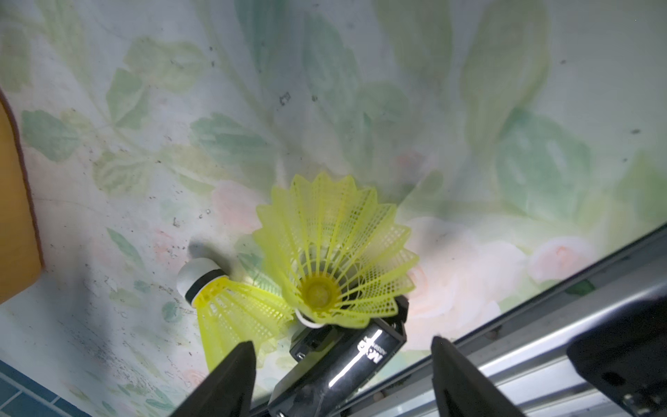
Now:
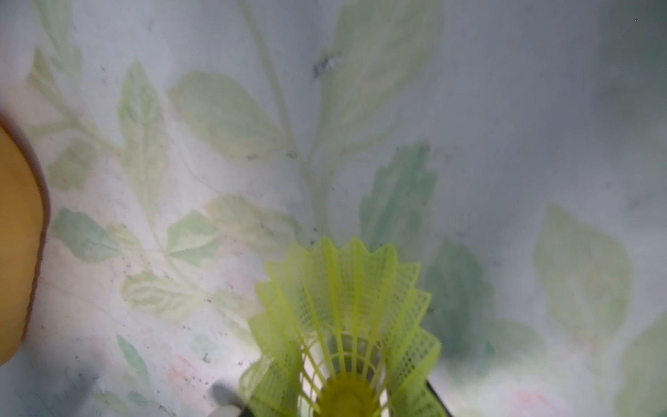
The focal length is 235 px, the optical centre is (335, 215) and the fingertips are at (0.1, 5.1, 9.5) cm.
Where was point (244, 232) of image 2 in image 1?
[162, 75]
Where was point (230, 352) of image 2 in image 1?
[190, 208]
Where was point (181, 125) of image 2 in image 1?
out of view
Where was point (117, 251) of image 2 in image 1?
[78, 139]
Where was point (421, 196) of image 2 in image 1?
out of view
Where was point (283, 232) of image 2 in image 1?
[190, 63]
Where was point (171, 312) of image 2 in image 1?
[137, 186]
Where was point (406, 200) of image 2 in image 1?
out of view
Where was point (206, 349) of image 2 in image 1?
[172, 213]
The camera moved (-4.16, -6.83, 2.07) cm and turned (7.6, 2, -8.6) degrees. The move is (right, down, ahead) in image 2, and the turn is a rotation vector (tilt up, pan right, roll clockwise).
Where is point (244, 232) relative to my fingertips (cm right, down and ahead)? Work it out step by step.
In image 1: (162, 75)
Lens distortion: small
With the camera's turn undone = (162, 75) rotated by (-7.6, -2, 8.6) degrees = (182, 89)
Parallax in y = 89 - 232 = -143 px
Pixels from centre = 89 - 215 = -126 px
Depth = (focal length · move down - pixels from centre · move ahead) / parallax = (235 · (-6.83) - (-126) · 2.07) / (-143) = (-1605.05 - (-260.82)) / (-143) = -1344.23 / (-143) = 9.4 cm
Right of the camera = (x - centre x) · depth / focal length = (244 - 335) · 9.4 / 235 = -3.6 cm
Down from the camera = (y - centre y) · depth / focal length = (232 - 215) · 9.4 / 235 = 0.7 cm
Offset = (right, down, depth) - fingertips = (-3.6, 0.7, 9.4) - (0.1, 5.1, 9.5) = (-3.7, -4.4, -0.1) cm
Would the fingertips close on that exact spot? no
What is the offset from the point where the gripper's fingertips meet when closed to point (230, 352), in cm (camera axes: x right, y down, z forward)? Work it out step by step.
In image 1: (190, 208)
Lens distortion: small
With the camera's turn undone = (190, 208) rotated by (-7.6, -2, 8.6) degrees = (179, 217)
Parallax in y = 217 - 352 = -135 px
Pixels from centre = 217 - 215 = 2 px
Depth = (focal length · move down - pixels from centre · move ahead) / parallax = (235 · (-6.83) - 2 · 2.07) / (-135) = (-1605.05 - 4.14) / (-135) = -1609.19 / (-135) = 11.9 cm
Right of the camera ≈ -5.4 cm
Down from the camera ≈ 6.5 cm
Offset = (right, down, depth) - fingertips = (-5.4, 6.5, 11.9) - (0.1, 5.1, 9.5) = (-5.5, 1.4, 2.4) cm
Would the fingertips close on that exact spot? no
